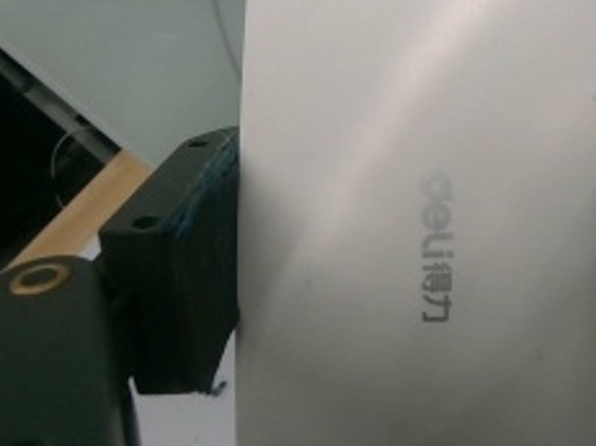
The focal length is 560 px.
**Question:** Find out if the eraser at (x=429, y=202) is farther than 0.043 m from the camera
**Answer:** Yes.

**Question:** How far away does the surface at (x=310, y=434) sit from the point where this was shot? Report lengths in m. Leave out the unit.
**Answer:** 0.096

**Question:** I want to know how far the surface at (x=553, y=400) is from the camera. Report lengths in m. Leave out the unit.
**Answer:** 0.087

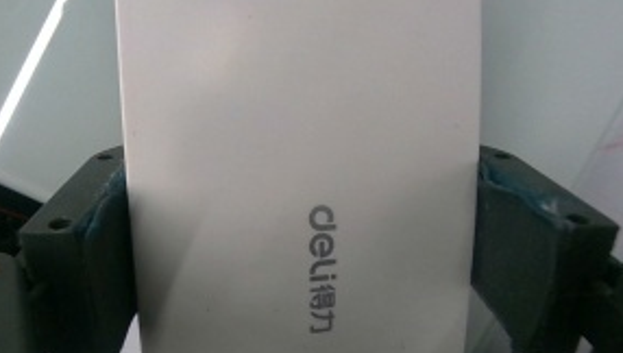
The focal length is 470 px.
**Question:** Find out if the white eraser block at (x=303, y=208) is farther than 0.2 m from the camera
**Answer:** No.

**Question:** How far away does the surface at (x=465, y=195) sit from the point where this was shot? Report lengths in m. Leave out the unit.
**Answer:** 0.095

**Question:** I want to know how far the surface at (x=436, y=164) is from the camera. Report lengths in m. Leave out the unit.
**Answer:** 0.093

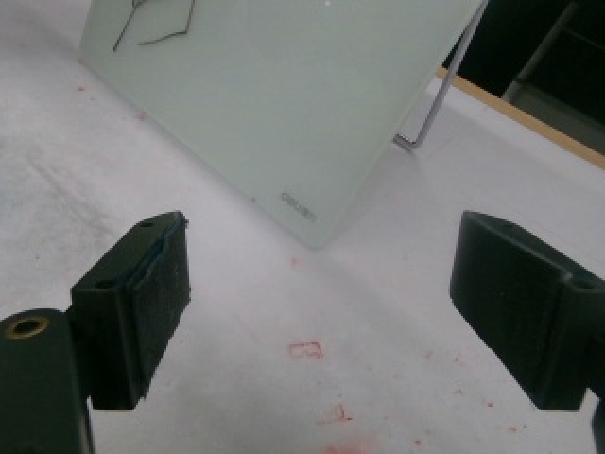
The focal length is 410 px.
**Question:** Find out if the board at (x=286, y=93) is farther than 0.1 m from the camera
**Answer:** Yes.

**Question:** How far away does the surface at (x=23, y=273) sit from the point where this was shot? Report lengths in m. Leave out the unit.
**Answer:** 0.155

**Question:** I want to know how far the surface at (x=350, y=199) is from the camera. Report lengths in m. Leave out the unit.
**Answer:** 0.194

